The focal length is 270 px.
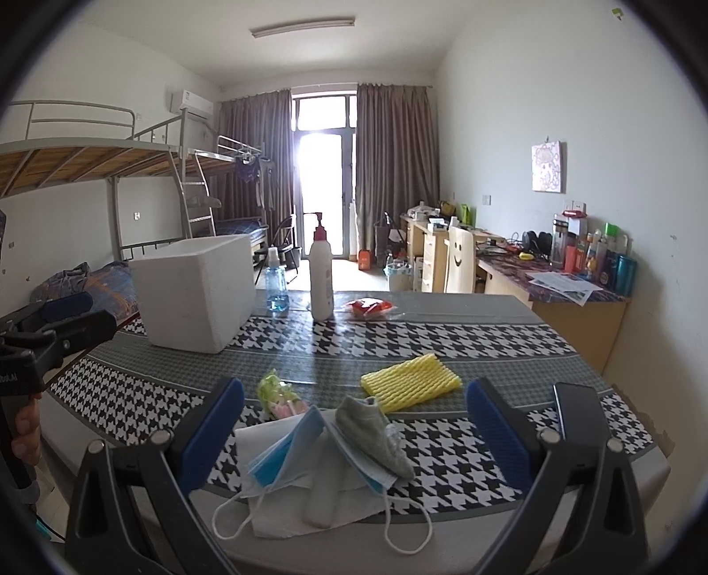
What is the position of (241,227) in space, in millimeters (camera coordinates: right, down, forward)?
(-1539, -1011, 3373)

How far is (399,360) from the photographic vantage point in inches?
14.91

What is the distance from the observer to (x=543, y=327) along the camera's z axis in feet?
1.500

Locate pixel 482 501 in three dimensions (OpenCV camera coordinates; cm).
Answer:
(10.8, 17.0, 16.4)

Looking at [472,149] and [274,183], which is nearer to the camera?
[472,149]

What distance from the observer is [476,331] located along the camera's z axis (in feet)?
1.486

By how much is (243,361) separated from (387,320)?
26.6 cm

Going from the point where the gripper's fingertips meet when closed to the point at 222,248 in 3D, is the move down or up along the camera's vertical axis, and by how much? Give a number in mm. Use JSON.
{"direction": "up", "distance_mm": 119}

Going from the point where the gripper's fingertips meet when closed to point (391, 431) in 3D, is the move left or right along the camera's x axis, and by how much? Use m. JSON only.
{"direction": "right", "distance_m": 0.031}

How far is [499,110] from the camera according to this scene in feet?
4.918

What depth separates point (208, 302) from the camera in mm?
349

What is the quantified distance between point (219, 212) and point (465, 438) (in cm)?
443.2

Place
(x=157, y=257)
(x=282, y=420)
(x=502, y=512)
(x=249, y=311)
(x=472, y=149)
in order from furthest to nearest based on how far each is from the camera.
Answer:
(x=472, y=149) → (x=249, y=311) → (x=157, y=257) → (x=282, y=420) → (x=502, y=512)

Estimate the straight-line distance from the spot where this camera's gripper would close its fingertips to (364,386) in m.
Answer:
0.202

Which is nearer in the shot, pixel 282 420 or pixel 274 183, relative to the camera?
pixel 282 420

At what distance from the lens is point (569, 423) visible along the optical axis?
211 millimetres

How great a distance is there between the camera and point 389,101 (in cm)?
309.5

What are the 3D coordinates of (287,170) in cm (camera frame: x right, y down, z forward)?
(-96.2, -187.7, 348.8)

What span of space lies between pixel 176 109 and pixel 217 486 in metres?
3.852

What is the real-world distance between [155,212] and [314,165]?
233.3cm

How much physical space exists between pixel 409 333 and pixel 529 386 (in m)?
0.218

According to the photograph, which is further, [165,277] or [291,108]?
[291,108]

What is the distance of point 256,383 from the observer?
324 millimetres

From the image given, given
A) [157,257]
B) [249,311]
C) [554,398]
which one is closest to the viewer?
[554,398]

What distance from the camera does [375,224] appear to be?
3.670 m

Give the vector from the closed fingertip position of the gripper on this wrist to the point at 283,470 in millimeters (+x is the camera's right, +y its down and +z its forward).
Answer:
(-56, 94, 45)

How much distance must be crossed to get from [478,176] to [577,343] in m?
2.021
